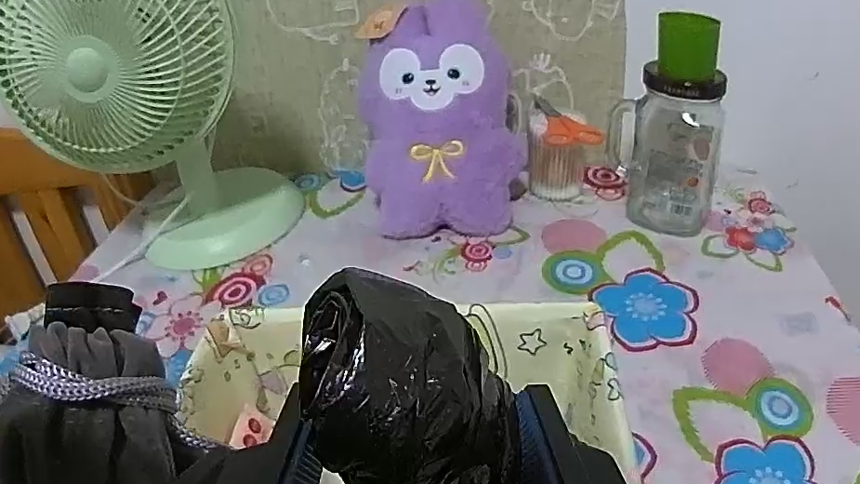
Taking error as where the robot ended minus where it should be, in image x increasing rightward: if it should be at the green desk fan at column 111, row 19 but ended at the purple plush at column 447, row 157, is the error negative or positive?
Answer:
positive
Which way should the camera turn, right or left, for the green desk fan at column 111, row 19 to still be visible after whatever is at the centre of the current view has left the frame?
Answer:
left
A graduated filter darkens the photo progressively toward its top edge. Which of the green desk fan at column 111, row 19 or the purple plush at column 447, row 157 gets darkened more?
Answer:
the green desk fan
